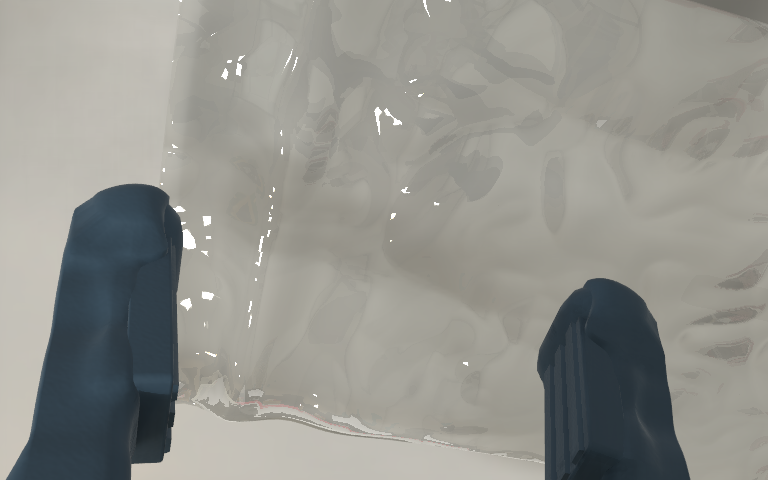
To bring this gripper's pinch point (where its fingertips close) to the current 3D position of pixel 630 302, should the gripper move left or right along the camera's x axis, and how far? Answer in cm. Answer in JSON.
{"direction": "right", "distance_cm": 4.3}

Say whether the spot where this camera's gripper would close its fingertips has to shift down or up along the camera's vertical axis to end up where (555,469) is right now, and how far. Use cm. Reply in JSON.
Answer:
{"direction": "down", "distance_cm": 2.6}

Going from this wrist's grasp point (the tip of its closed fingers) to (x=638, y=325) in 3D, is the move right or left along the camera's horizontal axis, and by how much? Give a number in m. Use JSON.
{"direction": "right", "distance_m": 0.044}

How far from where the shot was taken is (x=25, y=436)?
18.7cm

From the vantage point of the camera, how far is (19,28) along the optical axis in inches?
5.06

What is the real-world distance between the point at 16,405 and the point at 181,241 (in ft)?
0.343

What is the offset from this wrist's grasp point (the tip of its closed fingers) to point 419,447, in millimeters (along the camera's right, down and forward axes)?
(12, 50, 71)

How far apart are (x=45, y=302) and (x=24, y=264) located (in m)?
0.011

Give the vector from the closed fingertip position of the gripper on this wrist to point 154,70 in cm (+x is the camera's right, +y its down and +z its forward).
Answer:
(-4.2, -4.1, 1.1)

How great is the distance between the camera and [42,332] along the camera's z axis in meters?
0.168

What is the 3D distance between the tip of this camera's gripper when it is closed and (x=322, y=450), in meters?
0.088

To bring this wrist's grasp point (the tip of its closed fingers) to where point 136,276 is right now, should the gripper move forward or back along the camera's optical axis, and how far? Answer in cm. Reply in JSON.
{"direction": "back", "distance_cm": 2.7}

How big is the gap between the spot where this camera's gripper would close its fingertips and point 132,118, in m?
0.060

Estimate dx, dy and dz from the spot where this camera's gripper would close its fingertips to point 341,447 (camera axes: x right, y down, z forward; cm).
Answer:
(-1.0, 5.0, 7.0)

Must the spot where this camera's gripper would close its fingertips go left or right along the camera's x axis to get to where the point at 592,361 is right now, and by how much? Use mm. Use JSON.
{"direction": "right", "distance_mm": 34}

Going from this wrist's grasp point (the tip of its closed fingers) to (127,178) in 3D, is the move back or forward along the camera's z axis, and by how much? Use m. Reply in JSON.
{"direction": "forward", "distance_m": 0.023}

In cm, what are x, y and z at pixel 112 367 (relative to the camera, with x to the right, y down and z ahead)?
(-3.2, 1.5, 8.1)

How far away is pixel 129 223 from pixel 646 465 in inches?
3.11

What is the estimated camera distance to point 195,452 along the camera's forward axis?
7.56 inches

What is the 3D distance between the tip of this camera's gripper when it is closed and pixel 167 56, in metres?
0.059
